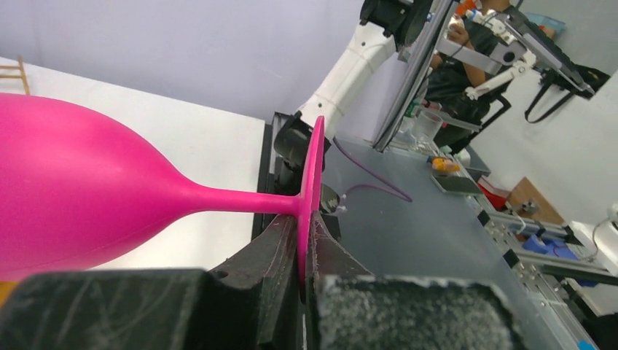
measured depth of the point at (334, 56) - 0.76 m
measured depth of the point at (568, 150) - 2.17 m
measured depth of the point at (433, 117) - 0.91 m
